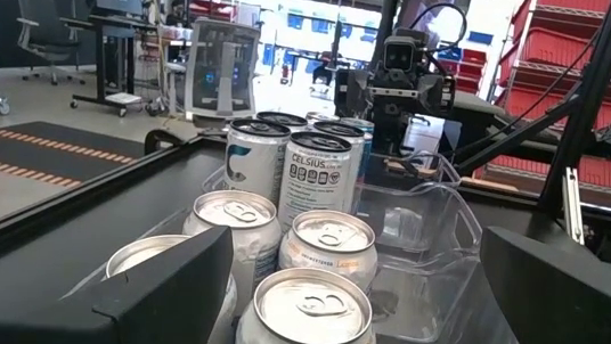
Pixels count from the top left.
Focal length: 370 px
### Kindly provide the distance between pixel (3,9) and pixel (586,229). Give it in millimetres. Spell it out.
Five thousand thirty-seven millimetres

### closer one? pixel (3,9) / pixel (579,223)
Pixel (579,223)

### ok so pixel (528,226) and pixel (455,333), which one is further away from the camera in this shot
Pixel (528,226)

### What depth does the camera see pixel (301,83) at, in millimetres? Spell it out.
Four thousand three hundred twenty-two millimetres

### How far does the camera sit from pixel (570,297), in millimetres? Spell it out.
Sixty-nine millimetres

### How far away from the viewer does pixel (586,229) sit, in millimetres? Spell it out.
Seven hundred twelve millimetres

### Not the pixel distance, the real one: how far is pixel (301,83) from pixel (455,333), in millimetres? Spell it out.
Four thousand one hundred eighty-six millimetres

